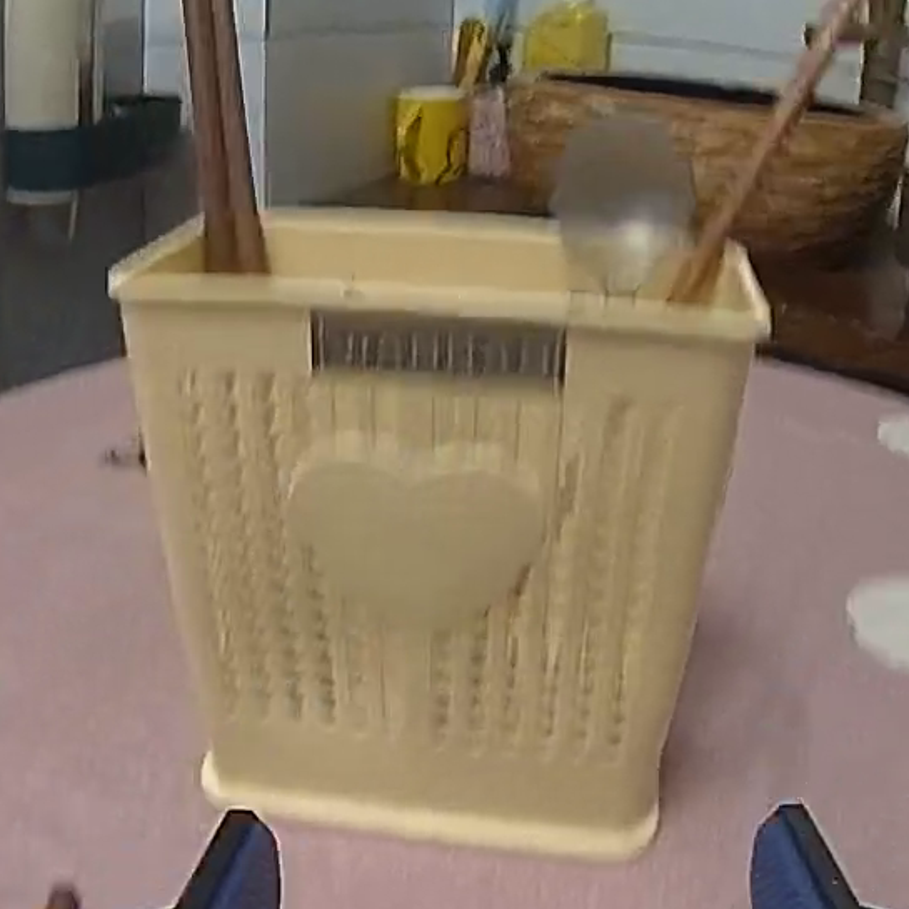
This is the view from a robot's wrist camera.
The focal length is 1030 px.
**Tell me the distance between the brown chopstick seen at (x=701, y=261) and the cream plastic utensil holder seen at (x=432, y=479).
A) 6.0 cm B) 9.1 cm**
B

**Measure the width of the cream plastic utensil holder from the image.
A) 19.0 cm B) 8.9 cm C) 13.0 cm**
C

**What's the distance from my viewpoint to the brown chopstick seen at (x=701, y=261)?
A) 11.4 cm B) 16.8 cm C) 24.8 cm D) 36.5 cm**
C

